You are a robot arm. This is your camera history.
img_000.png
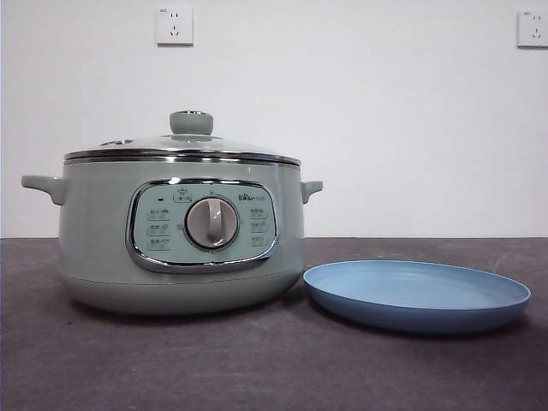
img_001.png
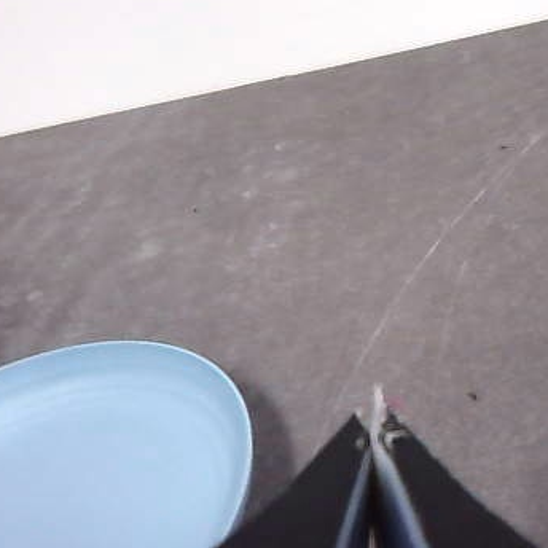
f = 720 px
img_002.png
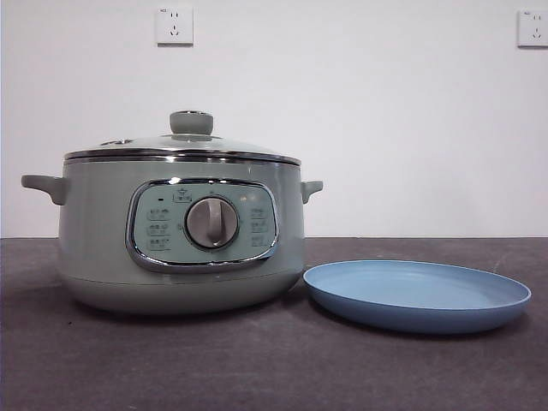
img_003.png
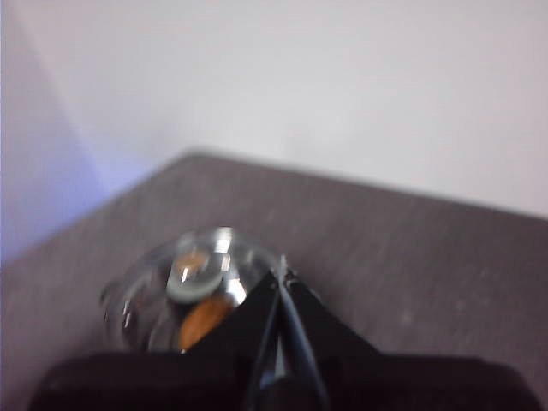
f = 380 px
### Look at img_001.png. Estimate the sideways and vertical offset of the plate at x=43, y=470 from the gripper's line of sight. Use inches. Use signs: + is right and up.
-5.7, -4.5

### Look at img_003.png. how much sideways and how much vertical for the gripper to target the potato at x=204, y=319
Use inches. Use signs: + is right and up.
-3.9, -9.9

